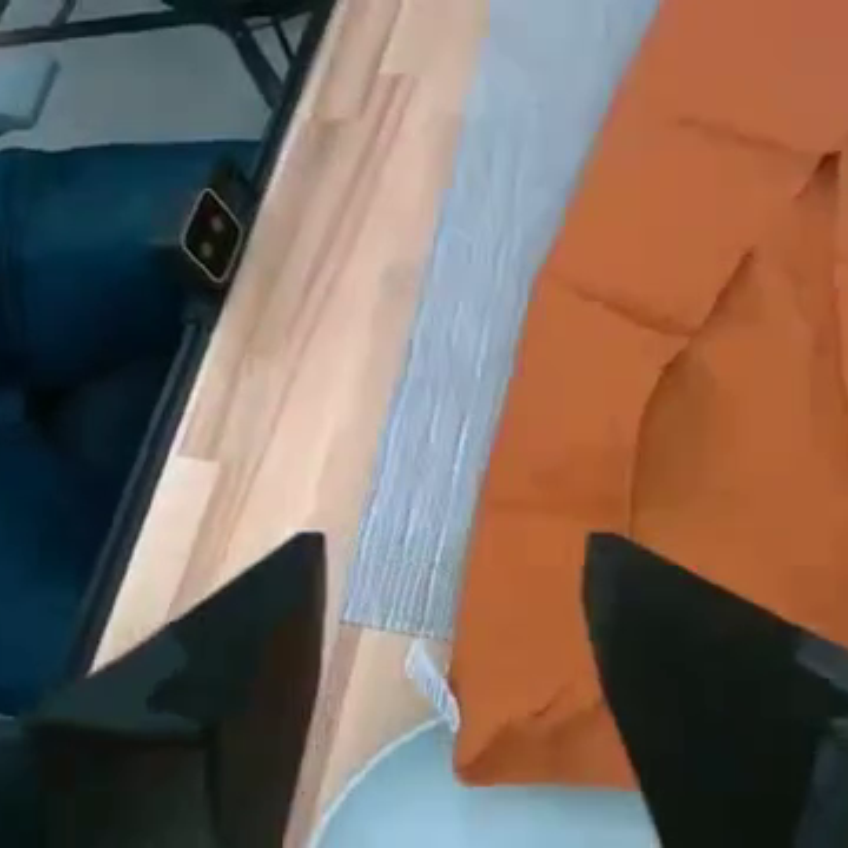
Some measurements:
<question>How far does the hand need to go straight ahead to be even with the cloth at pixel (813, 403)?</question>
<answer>20.8 centimetres</answer>
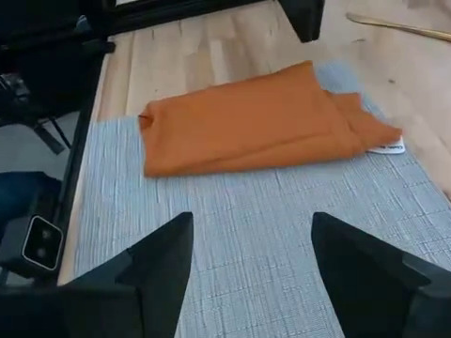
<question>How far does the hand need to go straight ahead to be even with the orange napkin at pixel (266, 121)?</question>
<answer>25.2 centimetres</answer>
